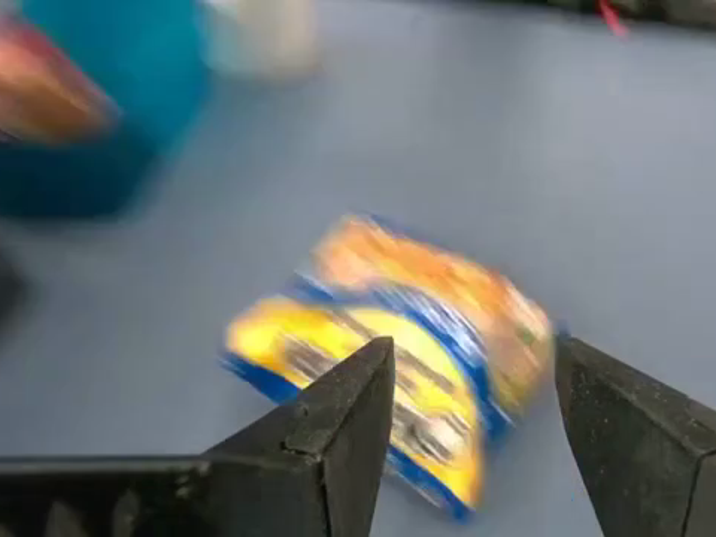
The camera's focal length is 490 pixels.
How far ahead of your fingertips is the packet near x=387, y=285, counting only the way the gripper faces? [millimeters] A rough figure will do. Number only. 105
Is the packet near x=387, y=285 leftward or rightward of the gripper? left
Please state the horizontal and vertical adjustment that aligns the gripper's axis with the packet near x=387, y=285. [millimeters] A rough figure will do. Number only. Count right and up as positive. -31, -24
